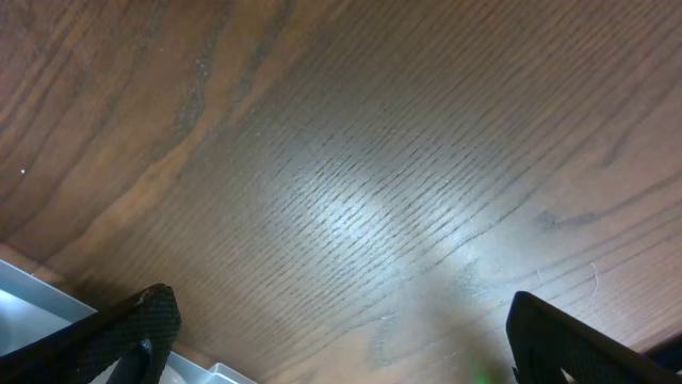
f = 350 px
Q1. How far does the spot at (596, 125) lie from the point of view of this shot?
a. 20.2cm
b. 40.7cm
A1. a

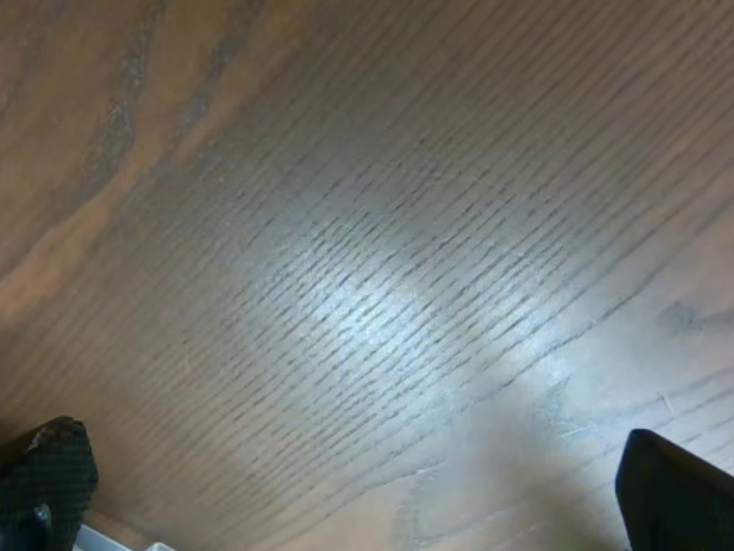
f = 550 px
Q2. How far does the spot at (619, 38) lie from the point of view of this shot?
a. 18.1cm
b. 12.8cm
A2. a

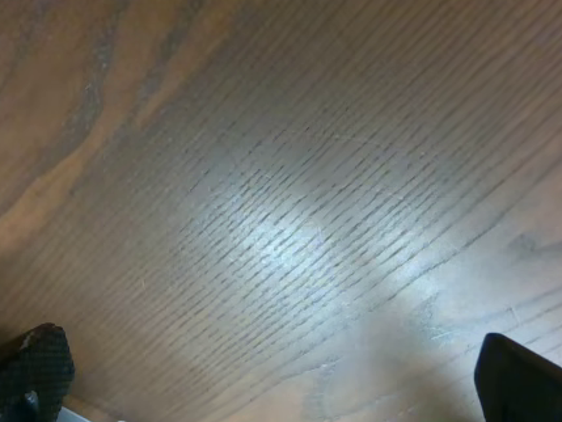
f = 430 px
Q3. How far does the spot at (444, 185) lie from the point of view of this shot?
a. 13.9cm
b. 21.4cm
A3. b

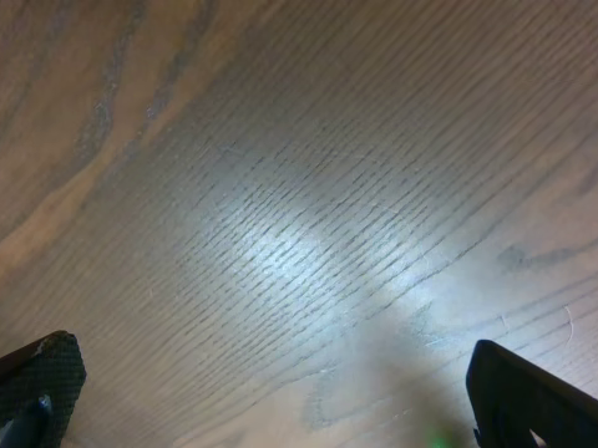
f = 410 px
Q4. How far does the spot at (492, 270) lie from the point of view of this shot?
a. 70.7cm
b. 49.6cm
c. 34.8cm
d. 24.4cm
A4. d

